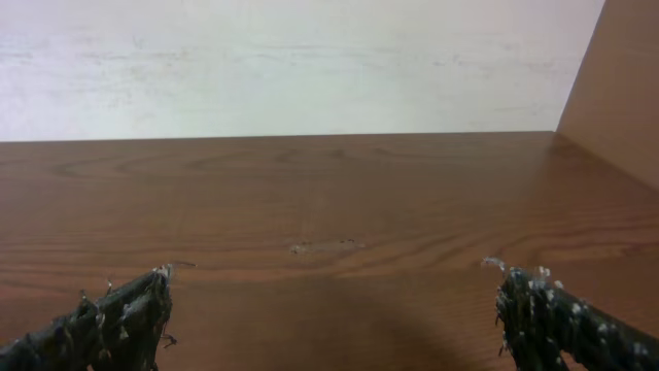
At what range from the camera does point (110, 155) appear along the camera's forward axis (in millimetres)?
543

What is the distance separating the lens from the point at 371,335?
0.903ft

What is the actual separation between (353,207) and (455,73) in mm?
353

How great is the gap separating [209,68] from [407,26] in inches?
13.28

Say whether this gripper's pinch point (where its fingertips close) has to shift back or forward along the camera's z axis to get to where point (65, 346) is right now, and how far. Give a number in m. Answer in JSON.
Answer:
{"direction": "back", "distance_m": 0.038}

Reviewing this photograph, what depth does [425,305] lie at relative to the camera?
0.993 feet

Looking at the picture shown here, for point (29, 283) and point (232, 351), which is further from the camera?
point (29, 283)

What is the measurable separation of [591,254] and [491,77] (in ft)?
1.225

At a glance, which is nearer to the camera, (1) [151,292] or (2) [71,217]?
(1) [151,292]

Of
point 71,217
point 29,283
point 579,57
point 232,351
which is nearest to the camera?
point 232,351

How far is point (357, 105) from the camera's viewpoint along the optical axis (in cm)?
61.6

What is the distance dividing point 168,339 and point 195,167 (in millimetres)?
299

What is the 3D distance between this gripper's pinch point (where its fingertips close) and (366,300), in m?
0.225

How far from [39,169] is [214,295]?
401mm

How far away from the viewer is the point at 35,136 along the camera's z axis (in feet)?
1.896

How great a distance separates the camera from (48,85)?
539 millimetres

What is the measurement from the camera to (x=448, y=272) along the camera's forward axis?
0.338 m

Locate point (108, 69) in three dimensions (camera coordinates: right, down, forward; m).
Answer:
(-0.353, -0.186, 0.537)

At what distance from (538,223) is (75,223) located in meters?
0.564

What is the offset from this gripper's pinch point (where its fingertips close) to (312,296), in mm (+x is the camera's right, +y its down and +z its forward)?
(-13, 69, 214)

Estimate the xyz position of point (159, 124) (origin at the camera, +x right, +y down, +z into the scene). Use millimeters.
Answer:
(-297, -106, 590)

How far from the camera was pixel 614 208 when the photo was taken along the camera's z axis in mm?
450

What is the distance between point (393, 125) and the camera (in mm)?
644

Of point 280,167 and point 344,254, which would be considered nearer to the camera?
point 344,254

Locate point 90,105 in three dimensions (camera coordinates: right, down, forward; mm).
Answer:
(-401, -133, 561)

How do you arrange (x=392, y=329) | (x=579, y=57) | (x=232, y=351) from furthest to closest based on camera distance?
(x=579, y=57) > (x=392, y=329) > (x=232, y=351)

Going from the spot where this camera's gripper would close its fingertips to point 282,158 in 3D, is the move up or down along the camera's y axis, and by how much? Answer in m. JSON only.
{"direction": "up", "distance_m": 0.077}
